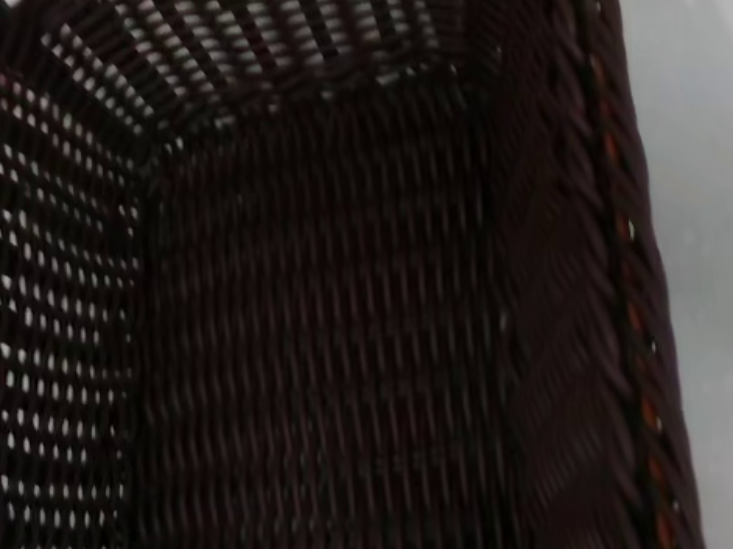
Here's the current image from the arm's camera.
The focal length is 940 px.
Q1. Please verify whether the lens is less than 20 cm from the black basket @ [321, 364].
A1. no

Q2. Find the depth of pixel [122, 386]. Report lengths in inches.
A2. approx. 14.2 in

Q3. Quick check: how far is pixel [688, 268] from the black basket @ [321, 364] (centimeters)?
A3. approx. 13.2 cm

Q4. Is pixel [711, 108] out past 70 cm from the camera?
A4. no

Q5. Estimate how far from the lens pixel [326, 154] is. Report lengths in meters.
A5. approx. 0.380 m

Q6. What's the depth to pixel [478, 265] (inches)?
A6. approx. 13.3 in

